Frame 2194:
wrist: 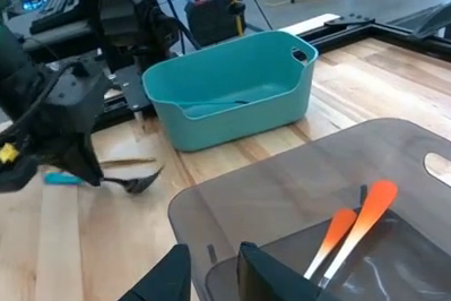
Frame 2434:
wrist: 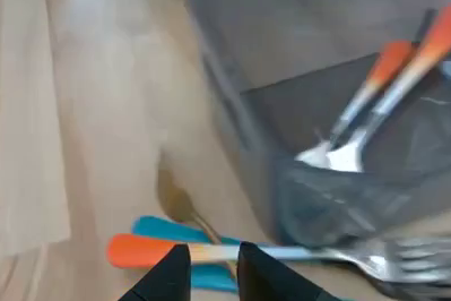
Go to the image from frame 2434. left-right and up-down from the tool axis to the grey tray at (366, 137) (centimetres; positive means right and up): +10, +1
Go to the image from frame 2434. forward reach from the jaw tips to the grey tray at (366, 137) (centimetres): 12
